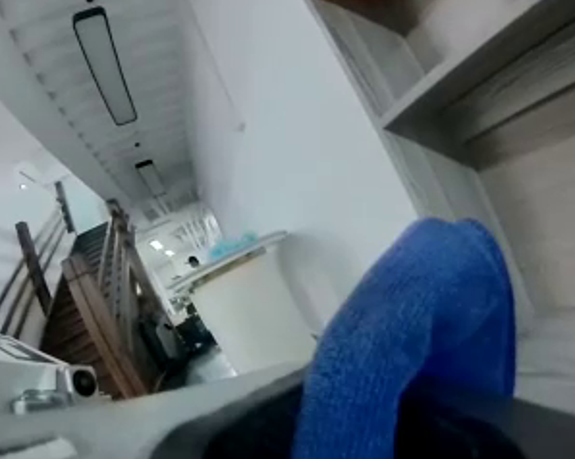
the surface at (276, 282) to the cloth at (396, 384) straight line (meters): 0.967
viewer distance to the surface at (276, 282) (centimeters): 102.2
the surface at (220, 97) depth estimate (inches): 60.6
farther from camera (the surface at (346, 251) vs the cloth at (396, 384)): surface at (346, 251)
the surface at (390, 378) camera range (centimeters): 6.8
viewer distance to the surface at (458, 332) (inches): 3.2
